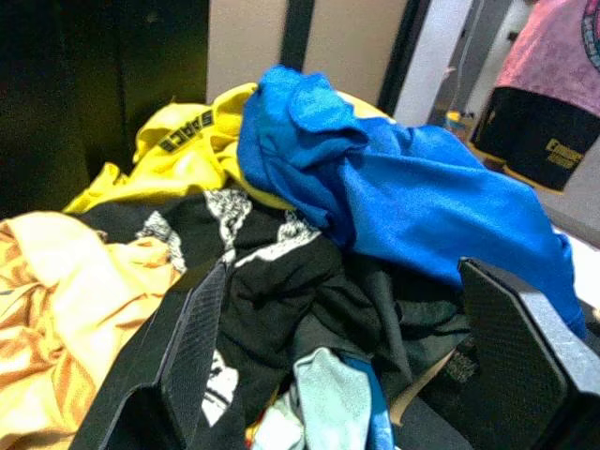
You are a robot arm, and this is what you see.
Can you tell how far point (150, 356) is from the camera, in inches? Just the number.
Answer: 2.7
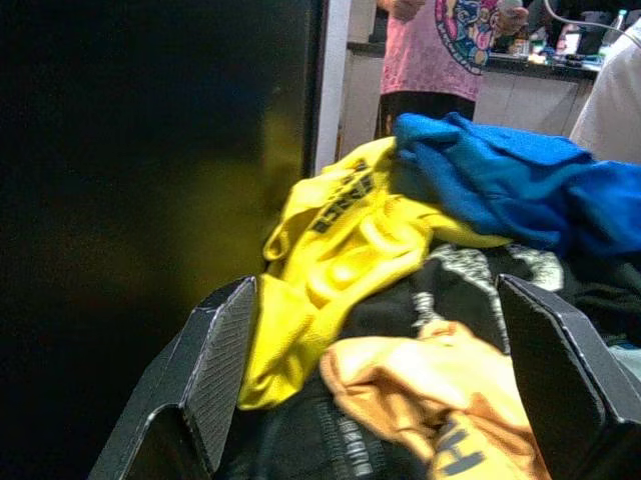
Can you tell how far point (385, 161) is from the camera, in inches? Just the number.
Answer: 12.6
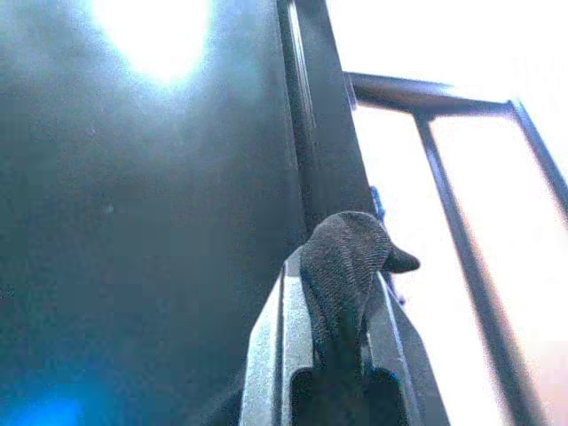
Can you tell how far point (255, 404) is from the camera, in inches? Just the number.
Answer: 2.5
